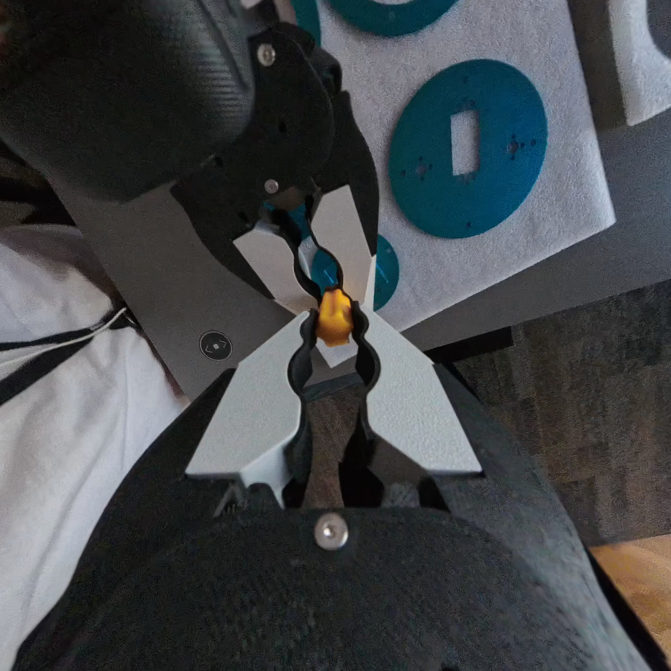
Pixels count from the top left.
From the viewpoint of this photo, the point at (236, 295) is 28 centimetres away.
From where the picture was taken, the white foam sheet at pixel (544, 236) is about 24 centimetres away.
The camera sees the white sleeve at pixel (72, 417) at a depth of 23 centimetres.
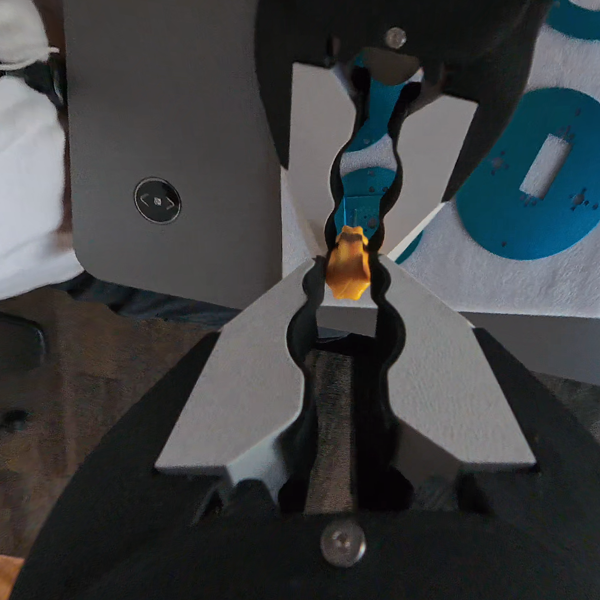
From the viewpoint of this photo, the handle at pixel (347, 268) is 14 centimetres away.
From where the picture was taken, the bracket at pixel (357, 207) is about 27 centimetres away.
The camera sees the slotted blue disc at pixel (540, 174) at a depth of 24 centimetres.
